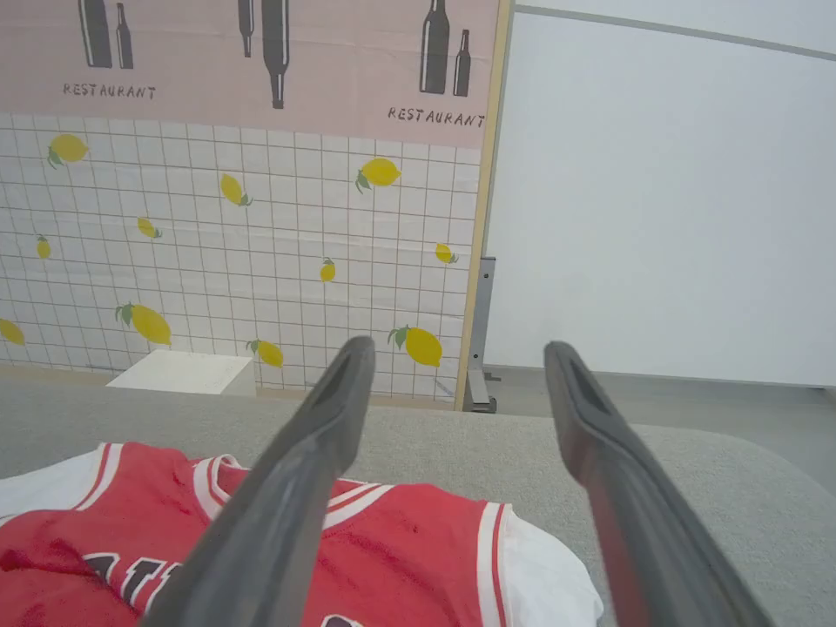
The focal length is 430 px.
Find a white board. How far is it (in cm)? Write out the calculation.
Pixel: (727, 175)
Endpoints: (713, 378), (754, 47)
Size in pixels = sqrt((754 - 713)^2 + (378 - 47)^2) = 334 px
Real size: about 80.6 cm
Depth = focal length * real size / size in pixels = 430 * 80.6 / 334 = 103.8 cm
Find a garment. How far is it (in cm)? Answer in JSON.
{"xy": [46, 547], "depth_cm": 20.5}
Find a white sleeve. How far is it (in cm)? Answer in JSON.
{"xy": [549, 590], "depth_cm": 22.9}
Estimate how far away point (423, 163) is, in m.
0.801
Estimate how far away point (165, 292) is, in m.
0.894
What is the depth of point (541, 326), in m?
1.122
